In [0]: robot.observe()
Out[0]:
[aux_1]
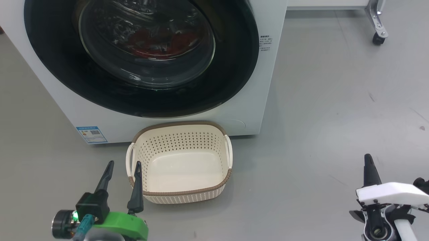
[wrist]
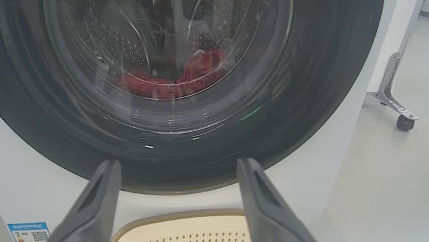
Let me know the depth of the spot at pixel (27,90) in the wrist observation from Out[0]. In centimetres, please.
34.6 centimeters
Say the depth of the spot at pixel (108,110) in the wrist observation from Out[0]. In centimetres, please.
41.0 centimeters
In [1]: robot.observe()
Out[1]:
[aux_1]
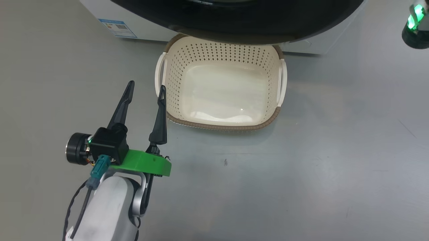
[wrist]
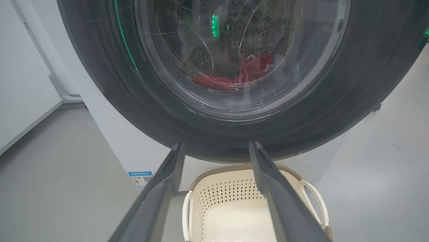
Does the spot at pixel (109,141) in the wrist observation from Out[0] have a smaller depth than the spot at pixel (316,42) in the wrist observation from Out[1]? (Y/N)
N
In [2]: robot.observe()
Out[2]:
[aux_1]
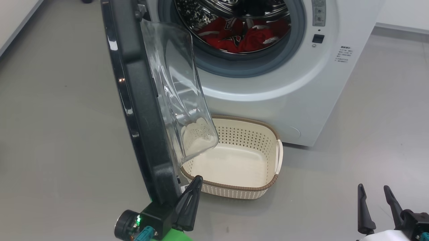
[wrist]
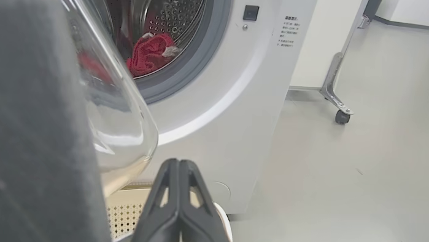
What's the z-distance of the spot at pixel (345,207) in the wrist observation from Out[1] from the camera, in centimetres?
54.7 centimeters
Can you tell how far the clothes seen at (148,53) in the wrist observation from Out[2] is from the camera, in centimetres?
52.1 centimeters
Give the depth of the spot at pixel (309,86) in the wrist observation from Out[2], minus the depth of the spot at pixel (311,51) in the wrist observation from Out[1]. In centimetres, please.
100.9 centimeters
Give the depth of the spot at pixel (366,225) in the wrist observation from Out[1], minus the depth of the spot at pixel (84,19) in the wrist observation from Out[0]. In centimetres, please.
12.8 centimeters
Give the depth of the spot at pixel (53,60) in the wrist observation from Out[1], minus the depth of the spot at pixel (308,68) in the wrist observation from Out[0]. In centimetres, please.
40.3 centimeters
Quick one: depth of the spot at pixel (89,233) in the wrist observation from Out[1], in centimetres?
37.8 centimeters
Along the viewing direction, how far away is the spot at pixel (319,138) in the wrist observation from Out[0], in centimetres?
48.8 centimeters
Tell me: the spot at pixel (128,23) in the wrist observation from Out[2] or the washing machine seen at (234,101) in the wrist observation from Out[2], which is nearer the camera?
the washing machine seen at (234,101) in the wrist observation from Out[2]
